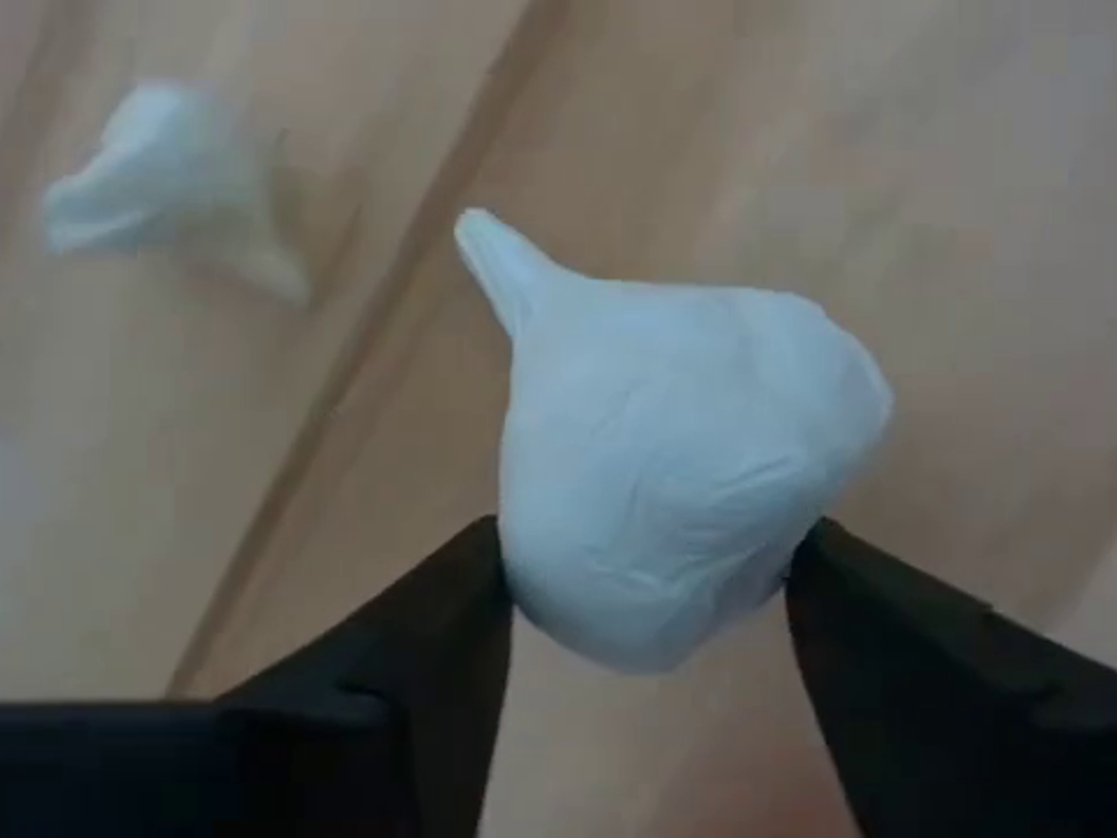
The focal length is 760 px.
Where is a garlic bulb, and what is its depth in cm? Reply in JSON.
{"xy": [701, 408], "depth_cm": 8.7}
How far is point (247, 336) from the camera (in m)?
0.14
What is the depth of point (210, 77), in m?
0.13
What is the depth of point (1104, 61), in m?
0.13
